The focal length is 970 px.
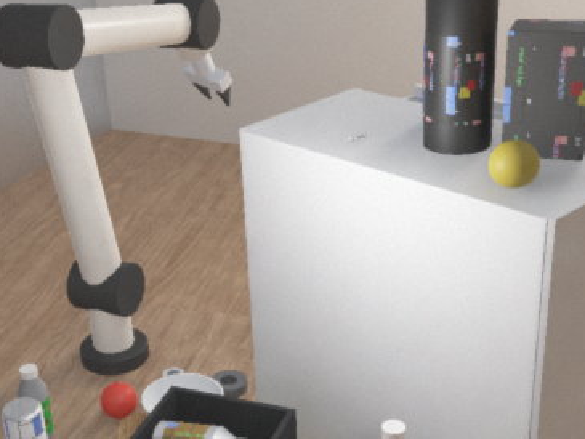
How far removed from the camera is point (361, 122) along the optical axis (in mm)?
1458

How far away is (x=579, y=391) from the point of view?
4.203 ft

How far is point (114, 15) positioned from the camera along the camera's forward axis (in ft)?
5.56

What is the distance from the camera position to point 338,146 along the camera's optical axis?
4.491 feet

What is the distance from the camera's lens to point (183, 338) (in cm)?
194.5

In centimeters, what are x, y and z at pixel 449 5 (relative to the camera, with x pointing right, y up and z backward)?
(18.9, 26.1, -124.2)

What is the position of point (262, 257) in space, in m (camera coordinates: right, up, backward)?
(-0.047, -0.058, -1.514)

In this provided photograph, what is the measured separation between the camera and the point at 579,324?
122.9 cm

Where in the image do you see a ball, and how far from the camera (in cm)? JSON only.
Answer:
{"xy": [513, 164], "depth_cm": 117.2}

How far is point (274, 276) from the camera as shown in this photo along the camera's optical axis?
1506 mm

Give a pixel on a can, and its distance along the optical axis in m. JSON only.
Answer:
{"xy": [26, 438], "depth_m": 1.509}

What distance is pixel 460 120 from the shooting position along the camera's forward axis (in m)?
1.30

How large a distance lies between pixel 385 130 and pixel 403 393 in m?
0.37
